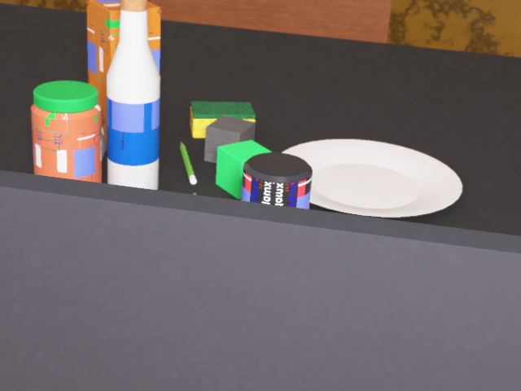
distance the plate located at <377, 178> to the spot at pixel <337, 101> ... 0.3m
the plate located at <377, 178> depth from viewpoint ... 1.1m
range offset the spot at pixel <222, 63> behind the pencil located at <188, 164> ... 0.4m
